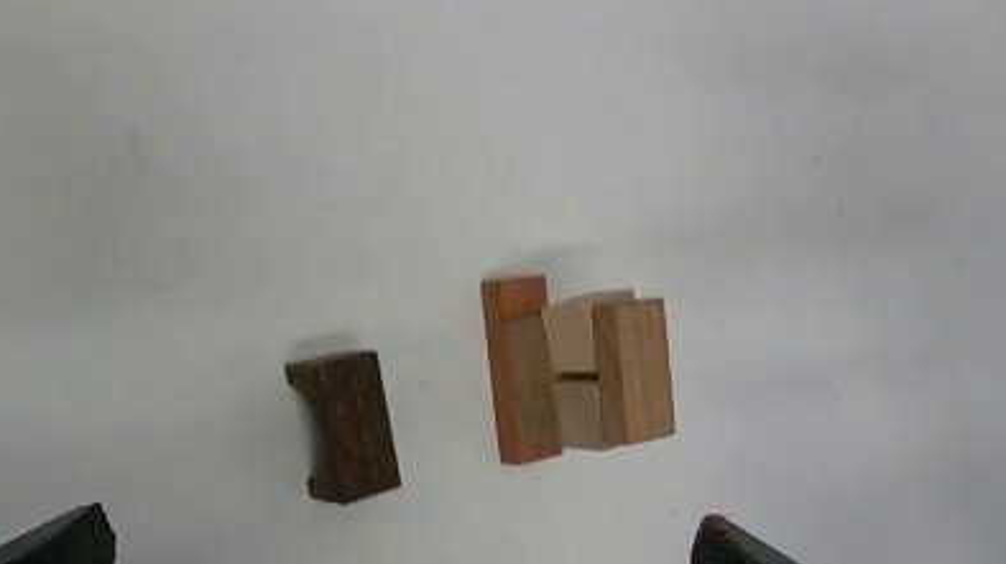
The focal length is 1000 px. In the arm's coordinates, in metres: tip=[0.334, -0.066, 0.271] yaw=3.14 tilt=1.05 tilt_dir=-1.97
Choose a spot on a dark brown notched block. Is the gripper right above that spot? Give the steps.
Dark brown notched block: at (340, 386)
Going straight down, the gripper lands at: (27, 475)
Error right in the picture ≈ 0.116 m
Error up in the picture ≈ 0.036 m
Picture right, in the arm's axes = (cos(yaw), sin(yaw)) = (cos(3.14), sin(3.14)) = (-1.000, 0.002)
Picture up, in the arm's axes = (-sin(yaw), cos(yaw)) = (-0.002, -1.000)
Move = error right × picture right + error up × picture up = 0.116 × (-1.000, 0.002) + 0.036 × (-0.002, -1.000) = (-0.116, -0.036) m
Target = tip + move = (0.334, -0.066) + (-0.116, -0.036) = (0.218, -0.102) m
Length of the move = √((-0.116)² + (-0.036)²) = 0.121 m
Lined up (within 0.02 m)? 0.121 ≥ 0.02, so no
